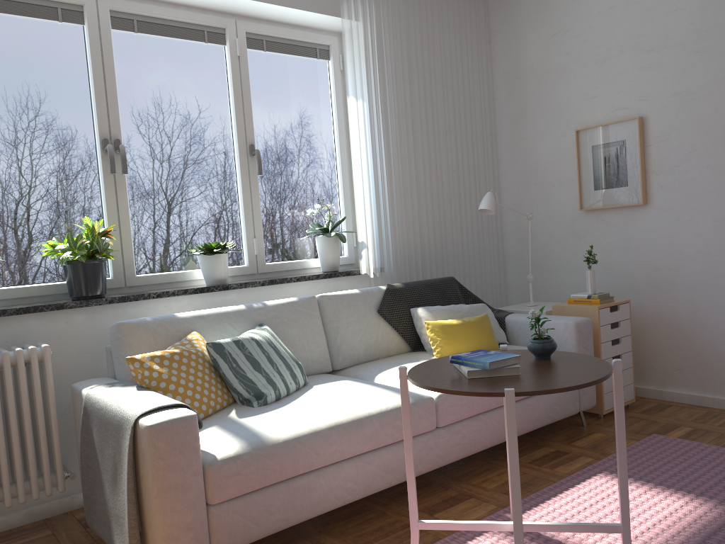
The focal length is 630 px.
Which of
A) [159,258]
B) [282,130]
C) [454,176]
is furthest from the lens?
[454,176]

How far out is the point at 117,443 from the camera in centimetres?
211

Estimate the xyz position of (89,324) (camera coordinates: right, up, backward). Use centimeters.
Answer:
(-125, -19, -288)

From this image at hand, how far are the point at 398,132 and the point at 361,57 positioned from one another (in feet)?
1.66

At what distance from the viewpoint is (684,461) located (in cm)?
281

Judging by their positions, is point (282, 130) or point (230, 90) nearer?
point (230, 90)

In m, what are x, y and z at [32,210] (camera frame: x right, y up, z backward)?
(-1.56, 0.34, -2.97)

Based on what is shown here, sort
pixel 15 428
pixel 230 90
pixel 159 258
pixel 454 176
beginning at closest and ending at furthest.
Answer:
pixel 15 428, pixel 159 258, pixel 230 90, pixel 454 176

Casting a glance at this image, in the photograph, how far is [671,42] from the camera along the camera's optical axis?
3.60m

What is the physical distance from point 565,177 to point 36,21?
10.5ft

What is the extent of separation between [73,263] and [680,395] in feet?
11.2

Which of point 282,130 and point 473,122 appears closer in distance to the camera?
point 282,130

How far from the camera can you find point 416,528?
2050mm

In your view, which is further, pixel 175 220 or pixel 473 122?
pixel 473 122

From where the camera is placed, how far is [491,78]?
460 cm

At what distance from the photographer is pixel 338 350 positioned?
3.27 metres

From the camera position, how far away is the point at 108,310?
9.63 ft

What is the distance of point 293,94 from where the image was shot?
12.6 feet

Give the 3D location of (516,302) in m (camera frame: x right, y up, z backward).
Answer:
(1.14, -0.14, -4.65)

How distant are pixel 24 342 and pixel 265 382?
3.55 feet

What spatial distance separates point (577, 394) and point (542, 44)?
2.41 meters

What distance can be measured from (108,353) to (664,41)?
3.44m

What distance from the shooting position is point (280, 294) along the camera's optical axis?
350cm
